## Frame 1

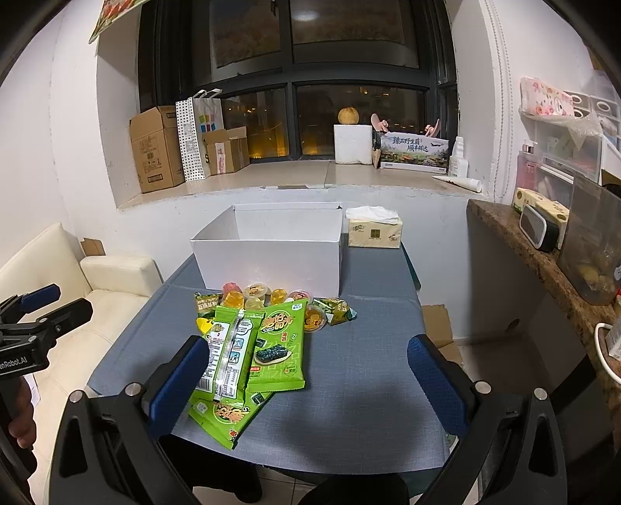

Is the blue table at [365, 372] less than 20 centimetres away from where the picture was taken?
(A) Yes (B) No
B
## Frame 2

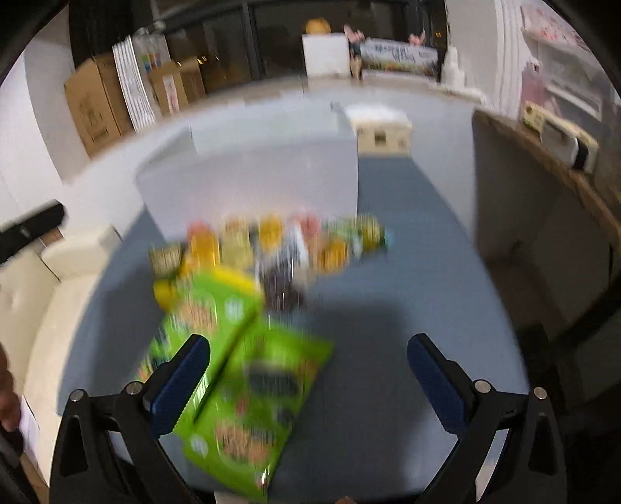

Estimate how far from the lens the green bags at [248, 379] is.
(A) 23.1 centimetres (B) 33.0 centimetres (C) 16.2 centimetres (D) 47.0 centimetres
C
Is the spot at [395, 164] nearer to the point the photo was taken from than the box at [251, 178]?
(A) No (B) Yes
A
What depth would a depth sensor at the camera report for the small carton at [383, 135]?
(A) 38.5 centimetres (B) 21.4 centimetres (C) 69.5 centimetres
A
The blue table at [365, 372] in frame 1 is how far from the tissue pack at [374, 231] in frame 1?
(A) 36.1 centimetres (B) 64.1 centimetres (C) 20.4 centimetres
A
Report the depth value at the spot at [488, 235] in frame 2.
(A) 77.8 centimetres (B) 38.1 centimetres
A
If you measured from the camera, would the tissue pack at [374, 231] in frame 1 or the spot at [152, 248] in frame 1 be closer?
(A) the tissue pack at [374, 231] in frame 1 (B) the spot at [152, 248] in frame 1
A
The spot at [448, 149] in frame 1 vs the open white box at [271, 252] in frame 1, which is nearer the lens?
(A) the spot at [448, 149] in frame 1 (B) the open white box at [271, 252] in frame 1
B
